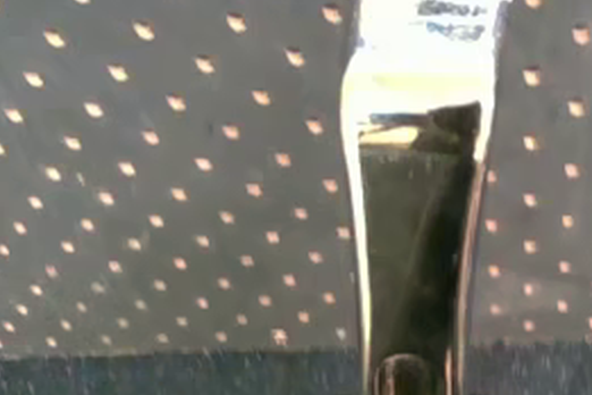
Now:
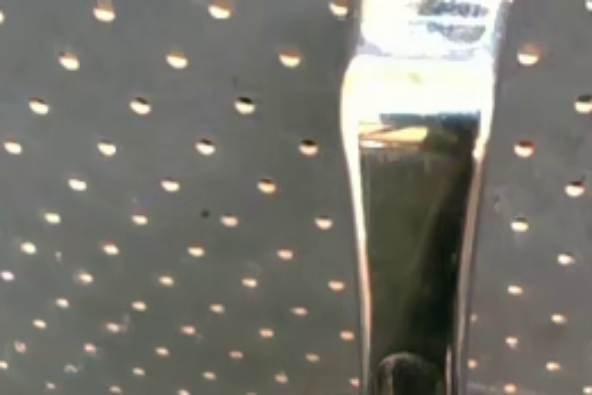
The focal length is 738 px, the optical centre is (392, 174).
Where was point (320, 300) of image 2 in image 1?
[318, 201]
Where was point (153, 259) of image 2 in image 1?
[166, 175]
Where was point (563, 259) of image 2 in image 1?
[529, 142]
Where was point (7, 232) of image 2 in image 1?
[33, 161]
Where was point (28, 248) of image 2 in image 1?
[53, 175]
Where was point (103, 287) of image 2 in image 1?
[122, 206]
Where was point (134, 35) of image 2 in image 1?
out of view
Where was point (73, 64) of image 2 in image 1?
out of view
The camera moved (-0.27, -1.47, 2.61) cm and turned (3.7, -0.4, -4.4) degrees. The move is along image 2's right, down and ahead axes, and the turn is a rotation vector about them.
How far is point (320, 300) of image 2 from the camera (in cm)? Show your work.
In image 1: (318, 201)
Lens distortion: small
Without the rotation = (318, 201) rotated by (-3.7, 0.4, 4.4) degrees = (319, 243)
Shift in y = 243 − 300 = -57 px
Pixels from centre = 243 − 174 = 69 px
Depth = (focal length × move down − pixels from centre × move ahead) / shift = (738 × (-1.47) − 69 × 2.61) / (-57) = (-1084.86 − 180.09) / (-57) = -1264.95 / (-57) = 22.2 cm
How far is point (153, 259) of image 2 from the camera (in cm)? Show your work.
In image 1: (166, 175)
Lens distortion: small
Without the rotation = (166, 175) rotated by (-3.7, 0.4, 4.4) degrees = (170, 205)
Shift in y = 205 − 259 = -54 px
Pixels from centre = 205 − 174 = 31 px
Depth = (focal length × move down − pixels from centre × move ahead) / shift = (738 × (-1.47) − 31 × 2.61) / (-54) = (-1084.86 − 80.91) / (-54) = -1165.77 / (-54) = 21.6 cm
